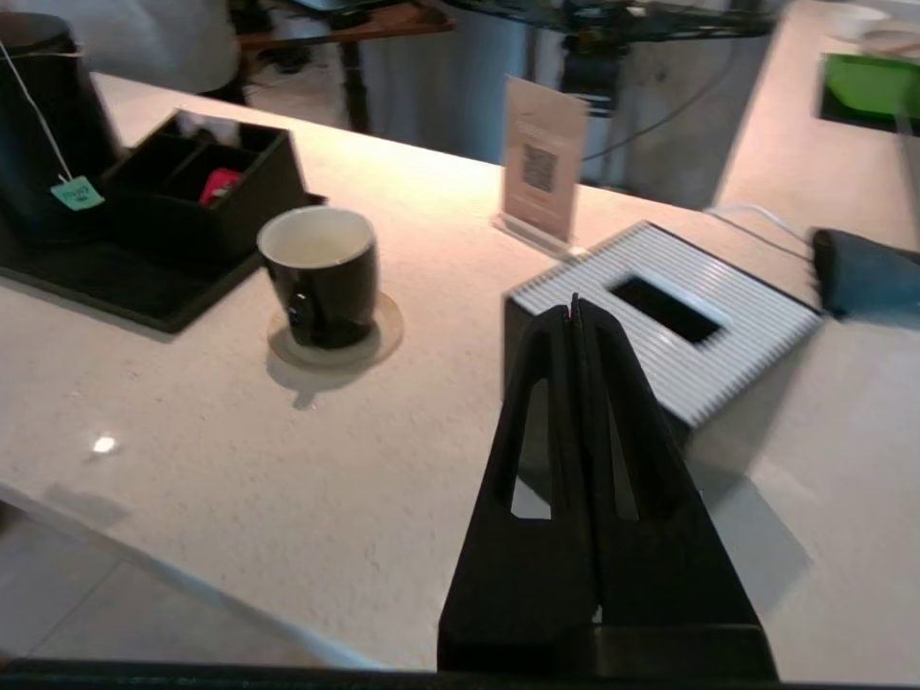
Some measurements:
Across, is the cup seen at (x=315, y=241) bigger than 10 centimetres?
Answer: no
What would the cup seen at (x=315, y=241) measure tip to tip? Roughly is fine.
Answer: approx. 12 centimetres
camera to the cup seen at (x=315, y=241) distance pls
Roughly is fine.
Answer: approx. 53 centimetres
